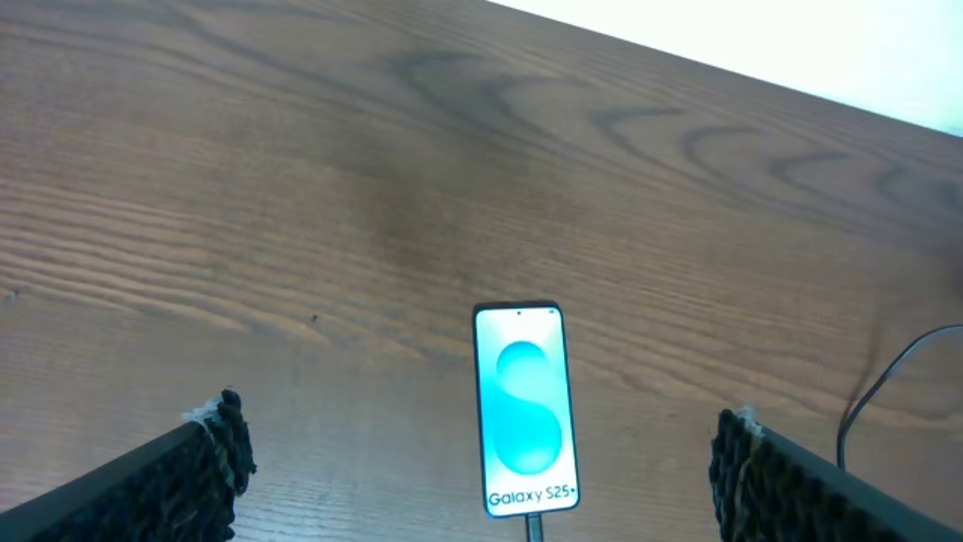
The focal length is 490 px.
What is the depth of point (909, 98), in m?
0.541
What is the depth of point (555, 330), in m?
0.403
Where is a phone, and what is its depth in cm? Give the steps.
Pixel: (527, 428)
Endpoints: (513, 303), (533, 513)
Apparent size = √((533 − 513)² + (513 − 303)²) = 211 px
True size ≈ 16.1 cm
Distance = focal length × true size ÷ apparent size = 490 × 16.1 ÷ 211 = 37.4 cm
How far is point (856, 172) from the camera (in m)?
0.530
